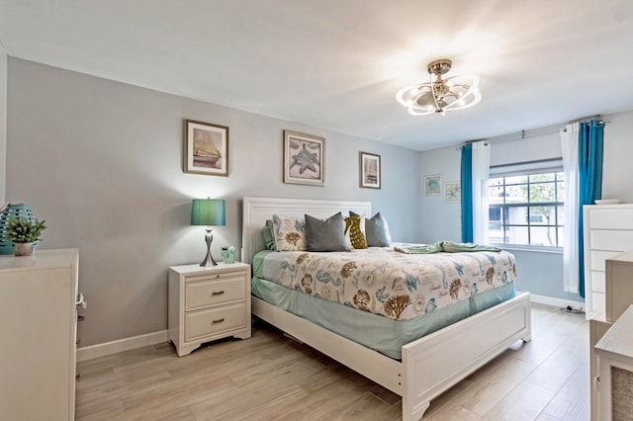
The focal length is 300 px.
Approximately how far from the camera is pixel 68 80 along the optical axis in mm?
2414

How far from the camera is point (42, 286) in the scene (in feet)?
4.44

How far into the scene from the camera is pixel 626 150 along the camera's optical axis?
132 inches

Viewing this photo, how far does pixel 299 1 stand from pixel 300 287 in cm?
199

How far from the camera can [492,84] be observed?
2.69 m

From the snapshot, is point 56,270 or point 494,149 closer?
point 56,270

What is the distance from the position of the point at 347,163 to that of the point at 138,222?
274 centimetres

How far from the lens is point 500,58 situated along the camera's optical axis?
224 centimetres

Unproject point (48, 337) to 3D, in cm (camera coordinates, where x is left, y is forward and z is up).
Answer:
(121, 136, -58)

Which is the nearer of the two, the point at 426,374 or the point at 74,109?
the point at 426,374

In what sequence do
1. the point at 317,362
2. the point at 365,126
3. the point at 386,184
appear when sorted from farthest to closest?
the point at 386,184
the point at 365,126
the point at 317,362

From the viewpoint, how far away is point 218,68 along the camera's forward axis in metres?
2.40

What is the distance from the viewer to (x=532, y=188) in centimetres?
421

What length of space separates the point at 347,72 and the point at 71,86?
2243 mm

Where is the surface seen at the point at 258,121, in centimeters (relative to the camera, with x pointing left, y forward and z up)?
(67, 346, 104)

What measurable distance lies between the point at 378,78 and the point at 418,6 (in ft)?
3.02

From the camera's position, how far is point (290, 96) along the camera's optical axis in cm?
298

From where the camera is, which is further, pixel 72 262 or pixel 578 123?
pixel 578 123

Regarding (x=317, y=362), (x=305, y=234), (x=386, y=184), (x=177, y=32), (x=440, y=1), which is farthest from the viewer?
(x=386, y=184)

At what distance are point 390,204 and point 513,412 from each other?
341 cm

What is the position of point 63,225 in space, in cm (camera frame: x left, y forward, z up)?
(199, 236, -12)

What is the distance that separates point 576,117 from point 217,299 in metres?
4.53

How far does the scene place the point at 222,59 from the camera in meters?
2.27
